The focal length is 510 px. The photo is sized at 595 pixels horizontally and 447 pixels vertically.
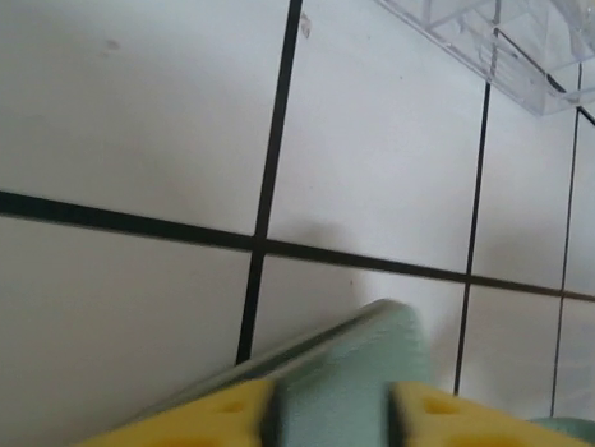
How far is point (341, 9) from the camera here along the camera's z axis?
0.440ft

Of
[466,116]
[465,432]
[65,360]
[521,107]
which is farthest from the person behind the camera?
[521,107]

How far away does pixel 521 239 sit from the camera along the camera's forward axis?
0.707ft

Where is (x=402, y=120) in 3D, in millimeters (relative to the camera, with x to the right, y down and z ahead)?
(33, -32, 154)

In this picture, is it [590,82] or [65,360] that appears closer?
[65,360]

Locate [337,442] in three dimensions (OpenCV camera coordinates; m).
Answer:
(0.011, 0.060, 0.138)

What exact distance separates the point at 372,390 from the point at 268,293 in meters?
0.051

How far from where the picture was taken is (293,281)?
4.94 inches

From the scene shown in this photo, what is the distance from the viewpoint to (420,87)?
0.160 metres

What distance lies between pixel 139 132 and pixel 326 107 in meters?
0.052

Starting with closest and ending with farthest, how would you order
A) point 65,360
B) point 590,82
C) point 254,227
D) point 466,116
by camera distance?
point 65,360 → point 254,227 → point 466,116 → point 590,82

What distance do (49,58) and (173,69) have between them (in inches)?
0.91

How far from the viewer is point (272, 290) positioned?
0.399 ft

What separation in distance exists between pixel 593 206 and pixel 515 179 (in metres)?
0.106

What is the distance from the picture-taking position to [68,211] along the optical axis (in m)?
0.090

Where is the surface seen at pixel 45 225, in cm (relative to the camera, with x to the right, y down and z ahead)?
(-4.2, 0.0, 8.7)

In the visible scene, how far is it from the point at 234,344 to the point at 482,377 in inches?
4.82

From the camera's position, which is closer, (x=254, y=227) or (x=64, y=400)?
(x=64, y=400)

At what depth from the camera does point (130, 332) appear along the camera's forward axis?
0.321 ft

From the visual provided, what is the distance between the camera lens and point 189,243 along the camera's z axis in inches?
4.18

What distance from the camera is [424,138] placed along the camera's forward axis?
16.2 centimetres

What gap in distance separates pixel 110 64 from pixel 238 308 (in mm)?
56

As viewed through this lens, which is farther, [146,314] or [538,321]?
[538,321]
